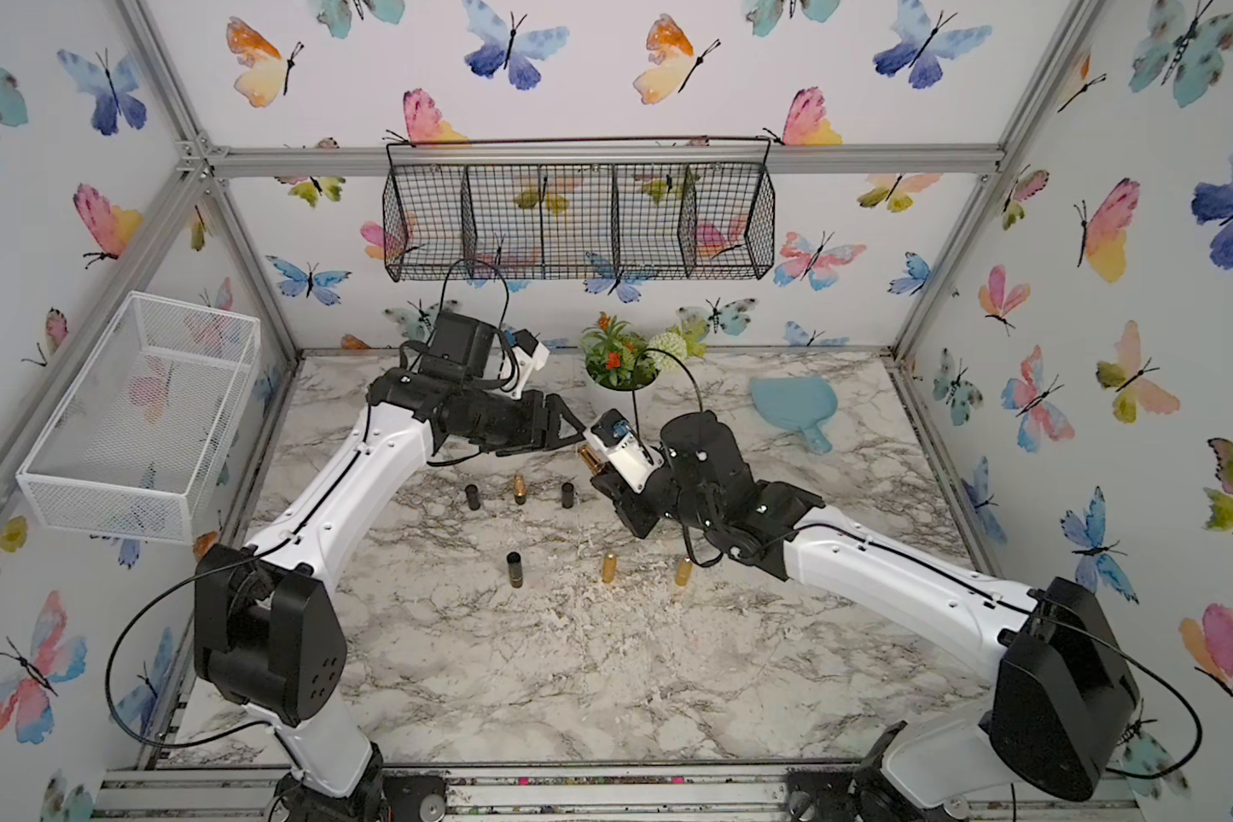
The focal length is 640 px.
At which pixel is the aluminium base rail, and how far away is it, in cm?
(628, 807), 76.7 cm
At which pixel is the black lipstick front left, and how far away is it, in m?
(516, 574), 0.905 m
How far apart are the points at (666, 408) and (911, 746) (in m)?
0.650
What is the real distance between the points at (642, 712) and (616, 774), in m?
0.080
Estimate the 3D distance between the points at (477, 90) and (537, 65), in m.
0.090
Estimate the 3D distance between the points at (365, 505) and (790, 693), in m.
0.630
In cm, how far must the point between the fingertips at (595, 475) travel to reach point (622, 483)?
9.7
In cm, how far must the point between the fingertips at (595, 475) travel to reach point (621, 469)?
10.3
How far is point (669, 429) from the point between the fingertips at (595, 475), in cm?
18.9
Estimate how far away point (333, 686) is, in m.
0.507
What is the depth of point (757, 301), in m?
1.204
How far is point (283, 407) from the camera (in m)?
1.215
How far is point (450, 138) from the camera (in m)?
0.952
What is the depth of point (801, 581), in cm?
57.6
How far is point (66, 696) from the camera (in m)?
0.719
